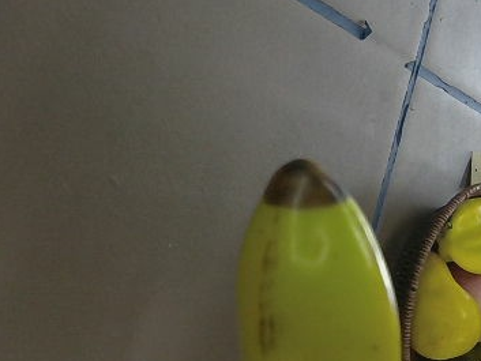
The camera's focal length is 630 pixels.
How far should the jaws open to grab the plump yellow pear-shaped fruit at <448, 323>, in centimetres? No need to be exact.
6 cm
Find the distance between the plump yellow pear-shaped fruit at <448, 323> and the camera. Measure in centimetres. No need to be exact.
55 cm
